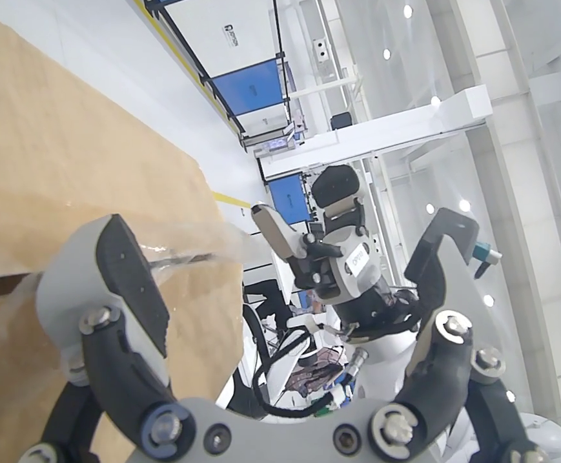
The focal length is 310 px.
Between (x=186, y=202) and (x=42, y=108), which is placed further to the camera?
(x=186, y=202)

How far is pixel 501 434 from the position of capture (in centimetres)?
6.7

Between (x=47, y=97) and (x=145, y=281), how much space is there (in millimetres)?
112

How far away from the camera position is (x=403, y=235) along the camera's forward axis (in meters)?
7.028

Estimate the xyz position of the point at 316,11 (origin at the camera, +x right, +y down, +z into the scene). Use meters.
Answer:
(0.711, -4.466, 5.999)

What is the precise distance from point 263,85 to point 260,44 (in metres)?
0.796

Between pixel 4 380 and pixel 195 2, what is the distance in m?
3.209

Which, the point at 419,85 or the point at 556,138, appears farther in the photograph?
the point at 419,85

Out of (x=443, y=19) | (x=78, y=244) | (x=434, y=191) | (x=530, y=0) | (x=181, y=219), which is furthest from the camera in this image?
(x=434, y=191)

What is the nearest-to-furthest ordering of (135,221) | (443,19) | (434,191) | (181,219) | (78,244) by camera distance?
1. (78,244)
2. (135,221)
3. (181,219)
4. (443,19)
5. (434,191)

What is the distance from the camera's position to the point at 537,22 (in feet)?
12.758

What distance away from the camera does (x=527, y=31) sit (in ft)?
13.319

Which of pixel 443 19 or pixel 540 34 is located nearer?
pixel 540 34

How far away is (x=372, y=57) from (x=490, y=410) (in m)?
7.544

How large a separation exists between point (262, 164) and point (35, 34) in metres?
5.090

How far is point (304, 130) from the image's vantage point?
20.424ft

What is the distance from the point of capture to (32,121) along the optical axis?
125 millimetres

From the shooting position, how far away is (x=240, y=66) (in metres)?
3.567

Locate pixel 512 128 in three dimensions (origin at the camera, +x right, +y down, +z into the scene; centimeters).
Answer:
(344.3, -152.0, 436.7)

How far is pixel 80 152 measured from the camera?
15.1 centimetres

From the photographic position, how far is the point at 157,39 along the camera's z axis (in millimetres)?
2490

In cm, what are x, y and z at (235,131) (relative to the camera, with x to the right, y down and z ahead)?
(-74.3, -168.4, 513.7)

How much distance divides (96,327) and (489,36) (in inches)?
237.63
